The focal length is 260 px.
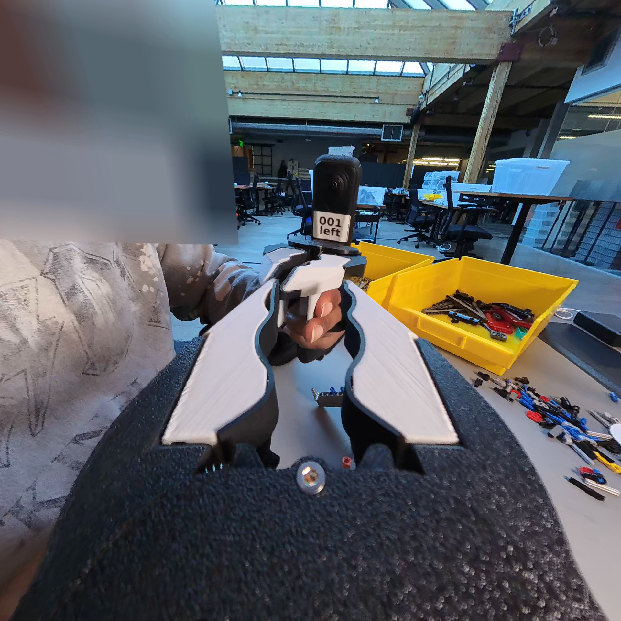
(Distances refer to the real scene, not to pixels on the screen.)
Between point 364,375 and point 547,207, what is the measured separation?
678.2cm

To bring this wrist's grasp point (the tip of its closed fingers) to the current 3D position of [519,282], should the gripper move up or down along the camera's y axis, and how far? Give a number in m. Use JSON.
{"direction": "up", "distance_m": 0.046}

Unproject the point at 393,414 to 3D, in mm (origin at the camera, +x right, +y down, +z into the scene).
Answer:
(22, 27, 68)

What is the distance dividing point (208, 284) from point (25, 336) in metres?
0.251

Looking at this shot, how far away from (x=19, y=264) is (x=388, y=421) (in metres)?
0.264

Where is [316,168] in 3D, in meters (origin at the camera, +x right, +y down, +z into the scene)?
(0.006, -0.134, 0.245)

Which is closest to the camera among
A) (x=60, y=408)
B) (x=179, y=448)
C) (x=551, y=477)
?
(x=179, y=448)

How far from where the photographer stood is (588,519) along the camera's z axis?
0.220 meters

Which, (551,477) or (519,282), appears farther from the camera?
(519,282)

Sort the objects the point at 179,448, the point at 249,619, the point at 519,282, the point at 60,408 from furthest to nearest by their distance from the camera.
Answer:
the point at 519,282, the point at 60,408, the point at 179,448, the point at 249,619

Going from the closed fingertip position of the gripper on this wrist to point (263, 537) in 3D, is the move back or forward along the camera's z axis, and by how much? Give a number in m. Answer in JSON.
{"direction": "back", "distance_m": 0.109}

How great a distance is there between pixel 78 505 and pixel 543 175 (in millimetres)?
3914

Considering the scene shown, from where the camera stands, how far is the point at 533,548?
46 mm

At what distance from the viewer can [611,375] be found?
401mm

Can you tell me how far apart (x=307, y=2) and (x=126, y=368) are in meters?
7.610

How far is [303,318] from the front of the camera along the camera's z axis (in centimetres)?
23.8

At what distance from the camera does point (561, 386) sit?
373mm

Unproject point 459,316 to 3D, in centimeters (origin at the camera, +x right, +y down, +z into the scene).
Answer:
(30.3, 1.2, 53.1)

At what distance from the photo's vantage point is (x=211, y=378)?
7.8cm

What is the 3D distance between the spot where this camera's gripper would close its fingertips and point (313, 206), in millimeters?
150

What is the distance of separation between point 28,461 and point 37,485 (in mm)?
18

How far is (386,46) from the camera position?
160.20 inches

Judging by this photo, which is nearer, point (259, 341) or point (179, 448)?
point (179, 448)

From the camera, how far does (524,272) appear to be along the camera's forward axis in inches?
21.45

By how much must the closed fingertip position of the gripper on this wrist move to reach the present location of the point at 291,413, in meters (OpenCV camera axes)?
(-0.022, 0.136, 0.155)

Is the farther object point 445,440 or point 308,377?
point 308,377

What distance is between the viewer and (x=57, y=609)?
39 millimetres
